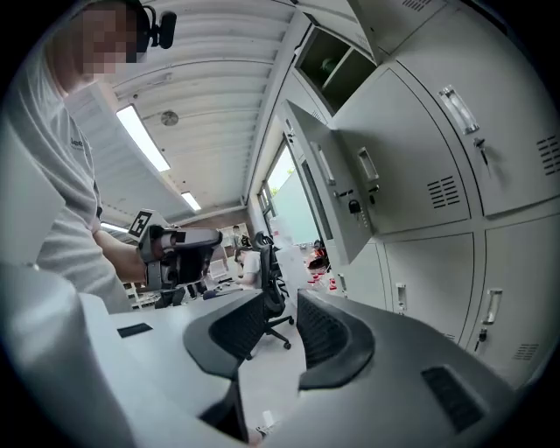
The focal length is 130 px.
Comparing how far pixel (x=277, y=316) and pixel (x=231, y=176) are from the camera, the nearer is pixel (x=277, y=316).
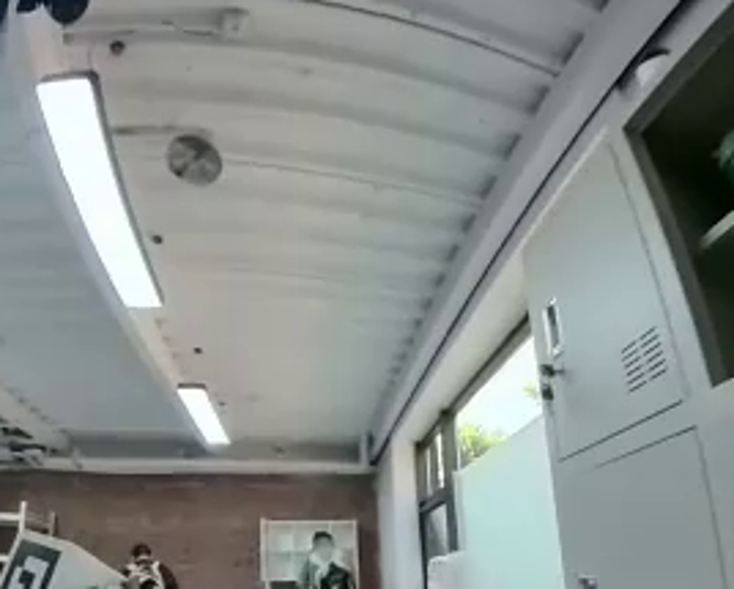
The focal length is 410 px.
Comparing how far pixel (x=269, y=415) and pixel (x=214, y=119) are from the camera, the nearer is pixel (x=214, y=119).
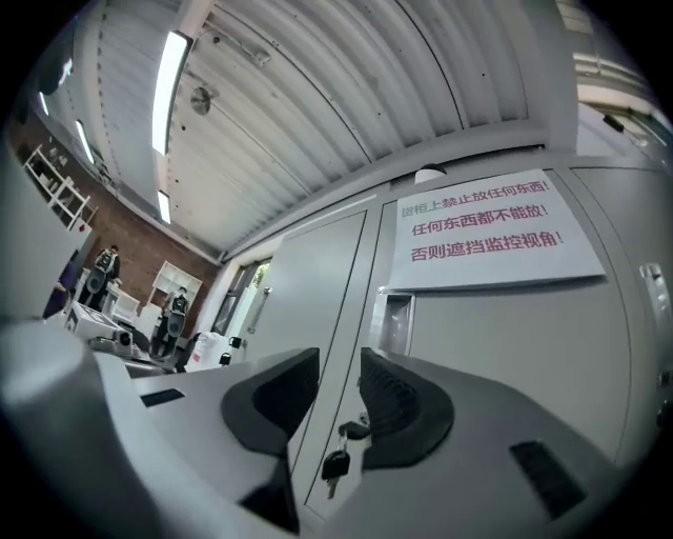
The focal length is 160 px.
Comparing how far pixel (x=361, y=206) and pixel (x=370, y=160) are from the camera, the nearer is pixel (x=361, y=206).
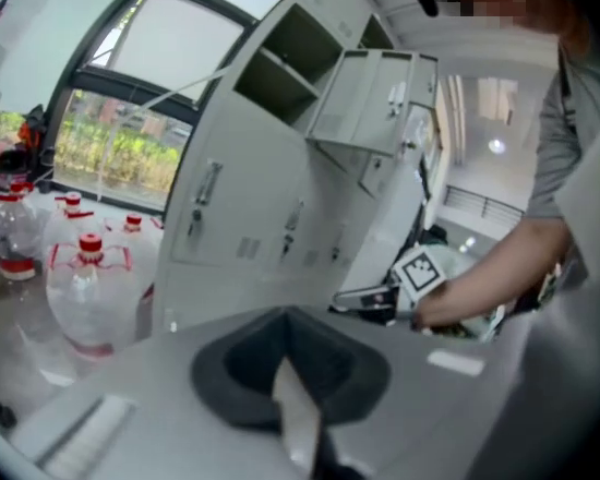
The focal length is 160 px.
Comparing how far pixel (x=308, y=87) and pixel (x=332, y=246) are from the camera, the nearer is pixel (x=308, y=87).
